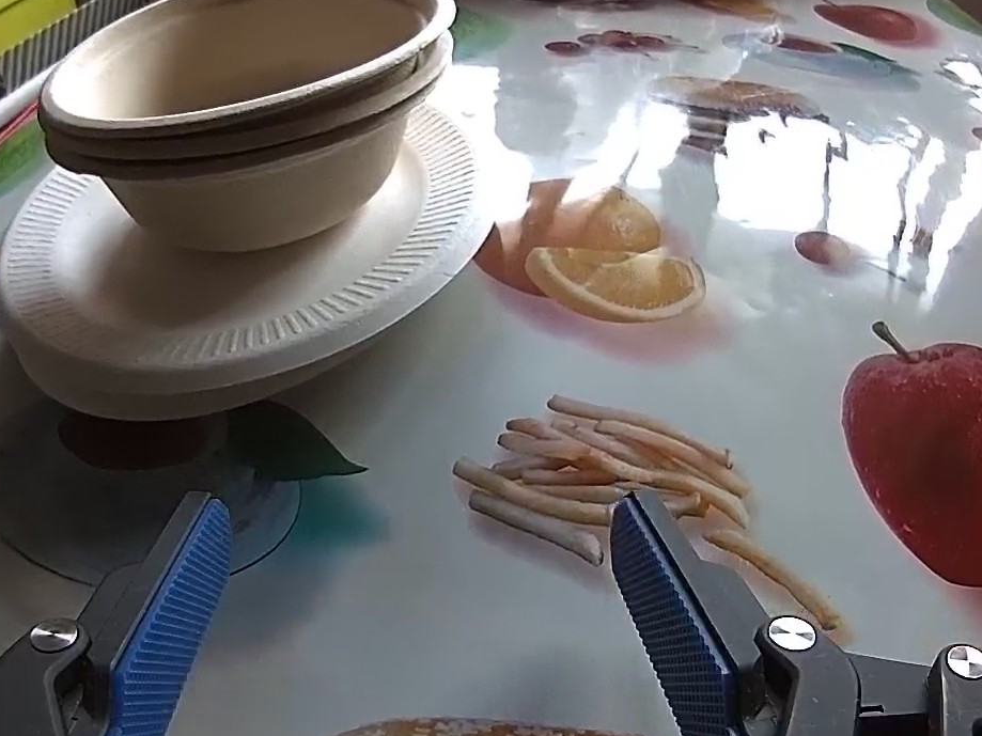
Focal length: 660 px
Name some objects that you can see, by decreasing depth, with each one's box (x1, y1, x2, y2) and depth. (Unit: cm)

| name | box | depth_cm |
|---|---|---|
| beige paper bowl | [52, 89, 430, 252] | 16.6 |
| beige paper bowl | [45, 32, 452, 171] | 14.9 |

